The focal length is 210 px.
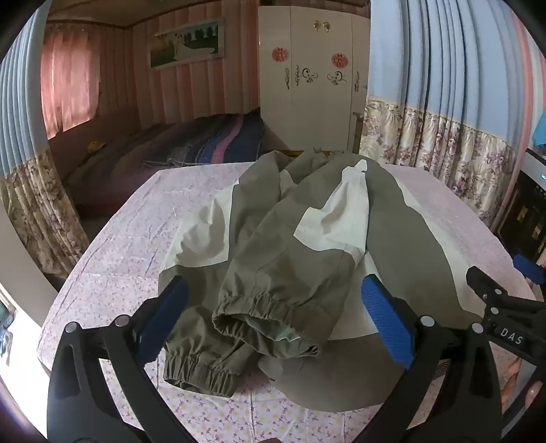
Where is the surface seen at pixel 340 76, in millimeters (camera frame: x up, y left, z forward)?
(1796, -853, 2135)

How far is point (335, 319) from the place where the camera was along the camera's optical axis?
0.17m

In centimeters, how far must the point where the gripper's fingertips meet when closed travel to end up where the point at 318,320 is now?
6.9

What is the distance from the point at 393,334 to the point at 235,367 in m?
0.15

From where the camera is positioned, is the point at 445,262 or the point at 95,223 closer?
the point at 445,262

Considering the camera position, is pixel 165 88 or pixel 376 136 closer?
pixel 376 136

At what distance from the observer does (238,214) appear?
1.129ft

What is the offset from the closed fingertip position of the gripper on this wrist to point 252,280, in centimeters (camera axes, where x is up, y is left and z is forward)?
(-2.4, 1.9, 6.3)

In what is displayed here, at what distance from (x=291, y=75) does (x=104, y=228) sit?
258.7 cm

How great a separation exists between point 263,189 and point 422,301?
0.32 m

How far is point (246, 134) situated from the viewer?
1779mm

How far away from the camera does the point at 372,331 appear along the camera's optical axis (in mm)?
194

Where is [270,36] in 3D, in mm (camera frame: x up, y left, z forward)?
(2202, 37, 1848)

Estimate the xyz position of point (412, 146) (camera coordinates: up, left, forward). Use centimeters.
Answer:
(26.4, -51.1, 62.0)

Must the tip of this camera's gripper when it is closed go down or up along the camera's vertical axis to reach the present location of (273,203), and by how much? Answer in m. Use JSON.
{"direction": "up", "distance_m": 0.061}

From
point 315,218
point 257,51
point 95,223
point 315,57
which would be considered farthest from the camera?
point 257,51

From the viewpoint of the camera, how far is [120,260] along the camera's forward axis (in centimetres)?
31.0

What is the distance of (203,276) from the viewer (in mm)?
264

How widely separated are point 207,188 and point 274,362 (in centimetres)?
45.2

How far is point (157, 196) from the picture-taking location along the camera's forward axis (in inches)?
19.77

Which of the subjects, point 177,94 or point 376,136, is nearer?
point 376,136

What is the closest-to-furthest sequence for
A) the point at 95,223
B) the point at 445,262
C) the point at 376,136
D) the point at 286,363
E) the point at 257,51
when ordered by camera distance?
the point at 286,363 < the point at 445,262 < the point at 376,136 < the point at 95,223 < the point at 257,51

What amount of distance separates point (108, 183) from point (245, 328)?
1.91m

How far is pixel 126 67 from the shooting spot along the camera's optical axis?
214.8 centimetres

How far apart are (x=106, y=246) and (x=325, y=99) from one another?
2.74 meters

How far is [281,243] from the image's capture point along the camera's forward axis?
1.037ft

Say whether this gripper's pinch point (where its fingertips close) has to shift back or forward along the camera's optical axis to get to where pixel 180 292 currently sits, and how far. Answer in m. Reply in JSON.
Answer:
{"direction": "back", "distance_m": 0.038}
